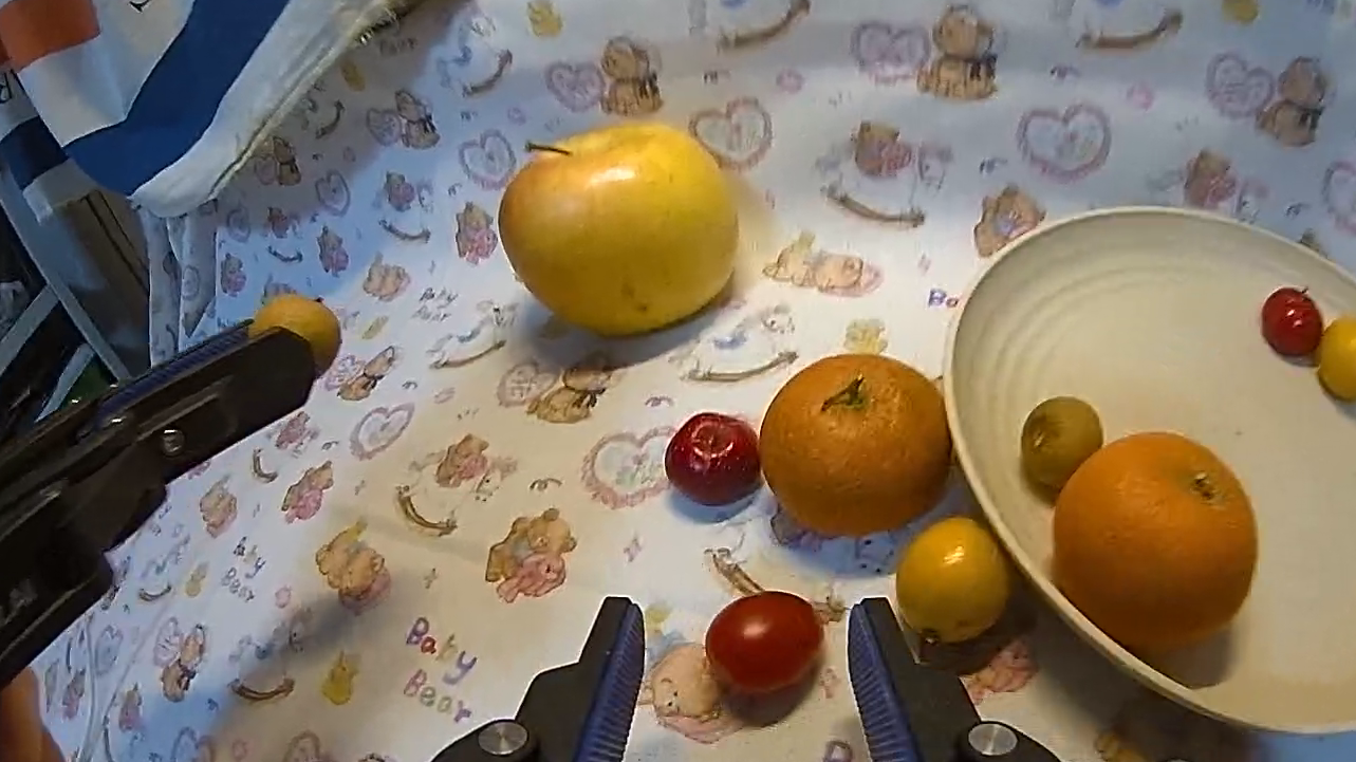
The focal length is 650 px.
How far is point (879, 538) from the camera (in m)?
0.173
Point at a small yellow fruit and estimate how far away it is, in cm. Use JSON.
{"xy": [952, 572], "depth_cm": 13.5}
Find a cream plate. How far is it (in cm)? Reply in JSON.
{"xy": [1134, 309], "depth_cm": 19.6}
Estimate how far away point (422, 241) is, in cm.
32.8
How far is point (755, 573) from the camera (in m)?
0.174
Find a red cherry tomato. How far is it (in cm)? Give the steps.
Position in the image: (764, 638)
Opposite edges: (709, 659), (821, 625)
Apparent size = √((821 − 709)² + (659 − 625)²) = 117 px
Real size ≈ 2.6 cm
Distance from the camera = focal length × real size / apparent size = 650 × 2.6 / 117 = 14.4 cm
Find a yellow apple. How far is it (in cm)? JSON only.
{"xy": [617, 223], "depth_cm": 20.5}
